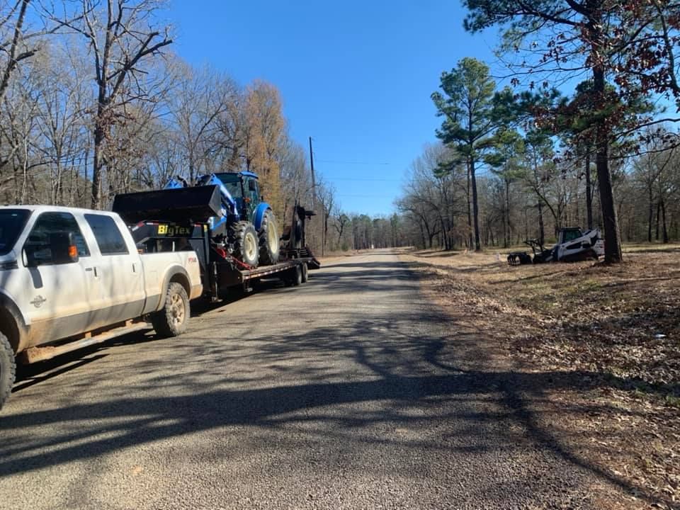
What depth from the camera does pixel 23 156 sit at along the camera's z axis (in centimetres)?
2012

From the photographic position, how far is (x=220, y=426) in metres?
3.90

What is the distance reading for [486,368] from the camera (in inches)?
215

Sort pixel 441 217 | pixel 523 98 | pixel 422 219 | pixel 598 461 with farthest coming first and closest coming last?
pixel 422 219 > pixel 441 217 > pixel 523 98 > pixel 598 461

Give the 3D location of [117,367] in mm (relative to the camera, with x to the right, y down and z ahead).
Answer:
(-2899, 1461, 5828)

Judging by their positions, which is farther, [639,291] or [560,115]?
[639,291]

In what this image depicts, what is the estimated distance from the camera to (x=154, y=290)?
671cm

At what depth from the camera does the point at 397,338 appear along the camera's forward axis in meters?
7.11

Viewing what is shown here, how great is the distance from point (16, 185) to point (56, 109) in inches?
179

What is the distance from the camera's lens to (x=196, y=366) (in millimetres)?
5652

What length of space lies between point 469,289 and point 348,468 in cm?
1181

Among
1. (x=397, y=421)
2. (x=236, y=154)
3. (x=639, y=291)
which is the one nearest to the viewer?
(x=397, y=421)

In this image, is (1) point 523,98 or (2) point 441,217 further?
(2) point 441,217

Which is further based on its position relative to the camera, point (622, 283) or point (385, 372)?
point (622, 283)

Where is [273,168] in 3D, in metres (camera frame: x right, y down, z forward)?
(-5.97, -7.82, 40.34)

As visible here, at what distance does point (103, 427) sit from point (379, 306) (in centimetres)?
722

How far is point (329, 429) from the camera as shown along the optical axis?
12.4 ft

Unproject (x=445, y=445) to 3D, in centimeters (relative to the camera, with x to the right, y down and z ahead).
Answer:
(82, 147, 346)

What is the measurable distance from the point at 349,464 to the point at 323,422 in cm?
74

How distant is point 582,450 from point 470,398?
1.23 m

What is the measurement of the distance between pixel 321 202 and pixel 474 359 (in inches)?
2144

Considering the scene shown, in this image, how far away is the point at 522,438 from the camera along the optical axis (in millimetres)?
3561

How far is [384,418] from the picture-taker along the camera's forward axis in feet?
13.0
